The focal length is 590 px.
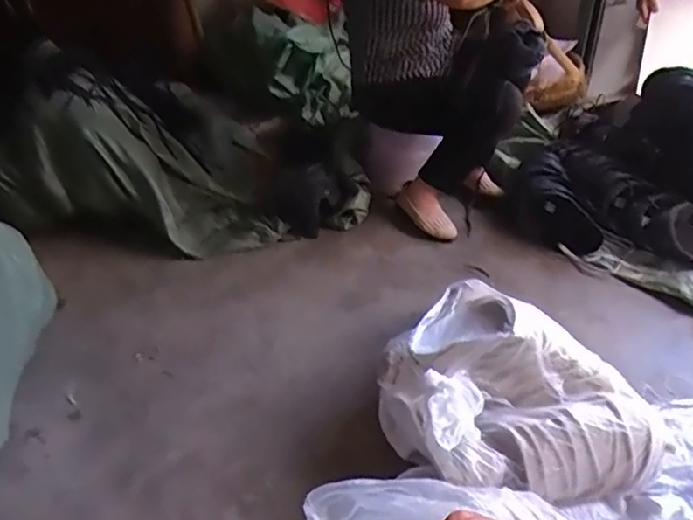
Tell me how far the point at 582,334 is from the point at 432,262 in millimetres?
426

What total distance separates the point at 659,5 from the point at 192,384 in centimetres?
198.1

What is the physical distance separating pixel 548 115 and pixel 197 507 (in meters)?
1.844

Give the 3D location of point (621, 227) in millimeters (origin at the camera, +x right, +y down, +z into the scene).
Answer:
(727, -85, 1560)

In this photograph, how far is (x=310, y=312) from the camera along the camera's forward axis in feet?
4.655

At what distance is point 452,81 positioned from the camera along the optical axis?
159.7 centimetres

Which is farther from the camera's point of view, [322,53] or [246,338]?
[322,53]

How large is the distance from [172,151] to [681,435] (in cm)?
142.6

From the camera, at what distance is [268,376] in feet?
4.233

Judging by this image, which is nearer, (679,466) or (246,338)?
(679,466)

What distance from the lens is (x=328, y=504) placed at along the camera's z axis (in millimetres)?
802

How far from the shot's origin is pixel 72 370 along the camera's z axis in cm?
131.0

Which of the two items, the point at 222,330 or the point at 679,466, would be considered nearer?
the point at 679,466

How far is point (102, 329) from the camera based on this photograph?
1315 millimetres

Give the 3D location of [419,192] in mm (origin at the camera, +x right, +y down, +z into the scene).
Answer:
(206, -191, 1683)

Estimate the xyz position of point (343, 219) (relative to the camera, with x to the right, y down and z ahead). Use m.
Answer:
(-0.010, -0.113, 1.665)

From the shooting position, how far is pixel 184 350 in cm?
139.0

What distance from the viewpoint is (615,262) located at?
1.504 m

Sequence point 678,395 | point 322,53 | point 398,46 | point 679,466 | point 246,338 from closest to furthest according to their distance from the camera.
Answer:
point 679,466, point 678,395, point 246,338, point 398,46, point 322,53

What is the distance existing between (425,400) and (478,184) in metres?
0.946

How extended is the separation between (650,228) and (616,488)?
816 mm

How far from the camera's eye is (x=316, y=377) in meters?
1.273

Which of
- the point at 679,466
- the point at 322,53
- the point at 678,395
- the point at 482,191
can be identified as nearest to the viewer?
the point at 679,466
